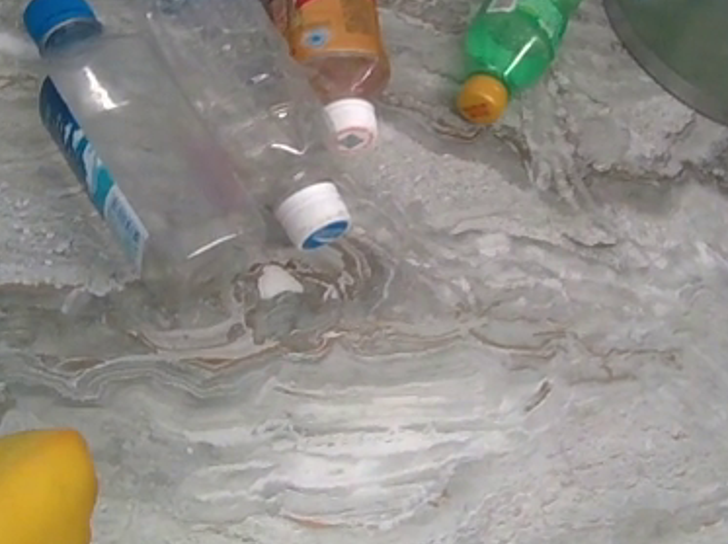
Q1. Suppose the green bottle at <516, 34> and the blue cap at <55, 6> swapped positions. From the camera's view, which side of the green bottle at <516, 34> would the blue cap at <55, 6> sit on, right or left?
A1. Right.

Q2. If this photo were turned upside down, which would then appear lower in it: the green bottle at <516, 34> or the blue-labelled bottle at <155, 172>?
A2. The green bottle.

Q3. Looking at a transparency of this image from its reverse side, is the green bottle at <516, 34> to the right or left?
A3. Left.

